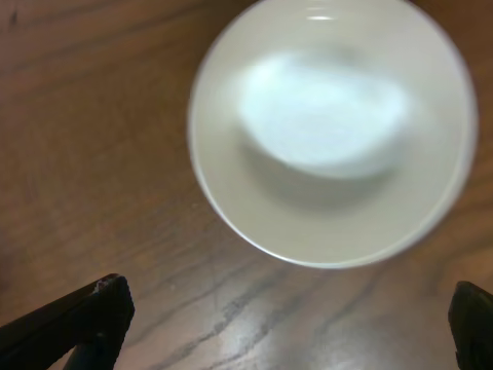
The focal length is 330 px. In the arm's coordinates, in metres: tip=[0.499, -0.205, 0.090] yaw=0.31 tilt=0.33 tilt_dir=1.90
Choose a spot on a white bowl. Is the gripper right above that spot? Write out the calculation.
White bowl: pixel (333, 206)
Spot straight below the gripper: (287, 241)
Offset right in the image ~ 0.025 m
Offset up in the image ~ 0.014 m
Image right, in the arm's axes = (cos(yaw), sin(yaw)) = (cos(0.31), sin(0.31)) = (0.952, 0.305)
Image up, in the arm's axes = (-sin(yaw), cos(yaw)) = (-0.305, 0.952)
Move = offset right * image right + offset up * image up = 0.025 * (0.952, 0.305) + 0.014 * (-0.305, 0.952) = (0.020, 0.021) m
Goal = tip + move = (0.499, -0.205) + (0.020, 0.021) = (0.519, -0.184) m
Length of the move = sqrt(0.020**2 + 0.021**2) = 0.029 m
Lined up (within 0.02 m)? 0.029 >= 0.02, so no
